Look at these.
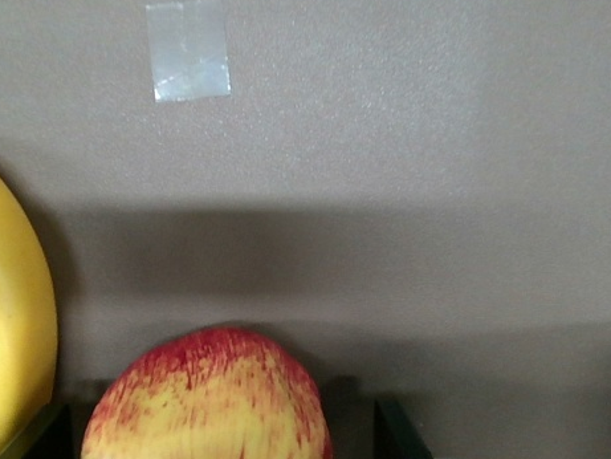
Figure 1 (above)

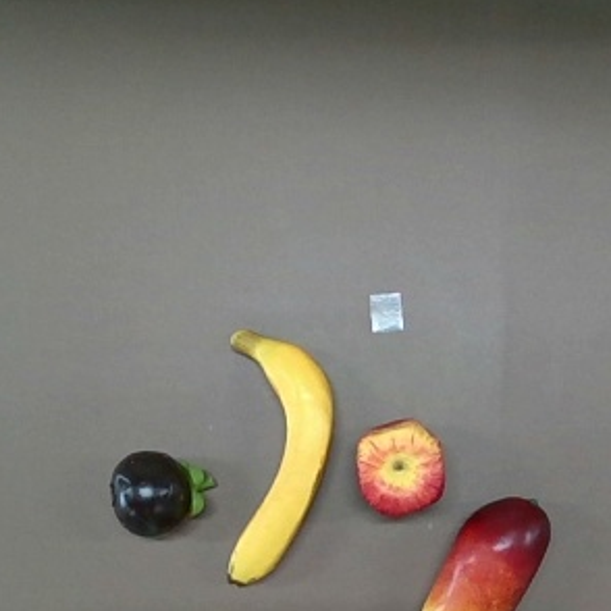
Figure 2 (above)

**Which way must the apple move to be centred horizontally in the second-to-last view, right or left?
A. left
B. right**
B. right

